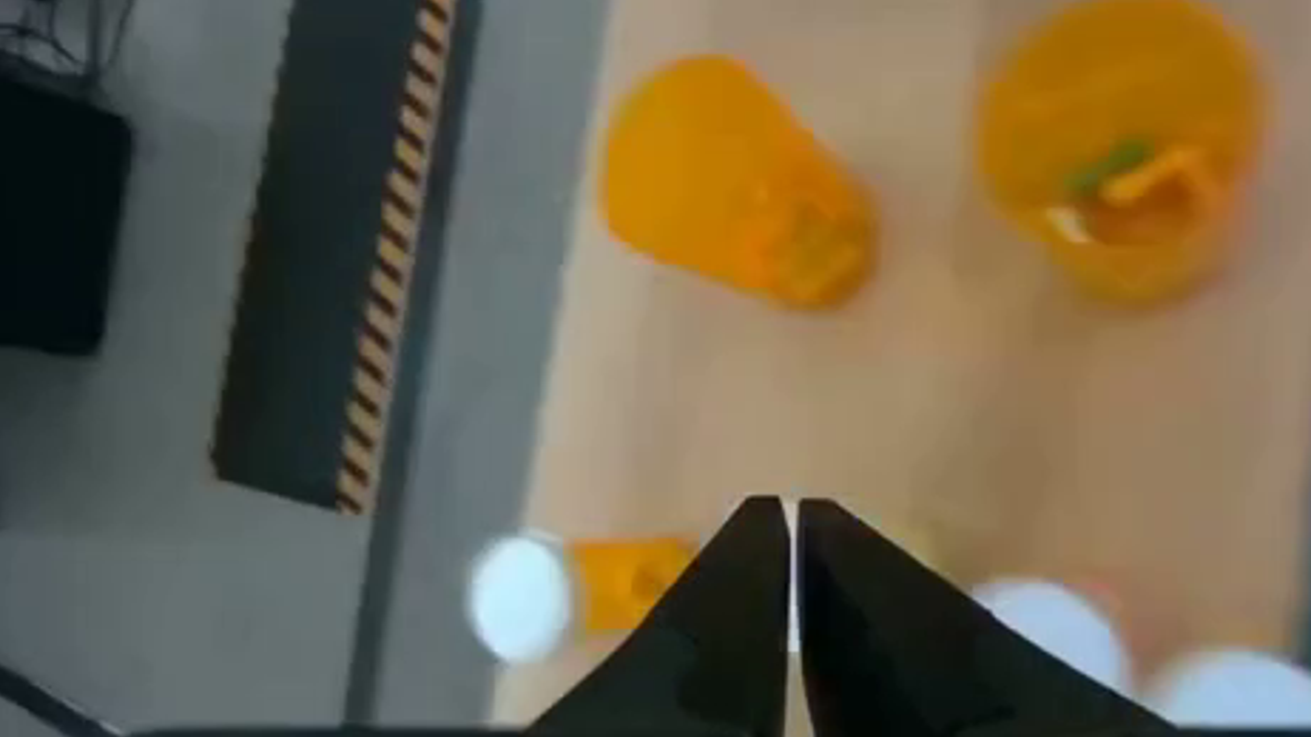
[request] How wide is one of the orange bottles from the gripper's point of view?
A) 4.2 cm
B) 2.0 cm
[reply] A)
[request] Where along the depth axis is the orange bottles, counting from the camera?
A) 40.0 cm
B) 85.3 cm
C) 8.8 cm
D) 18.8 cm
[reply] D)
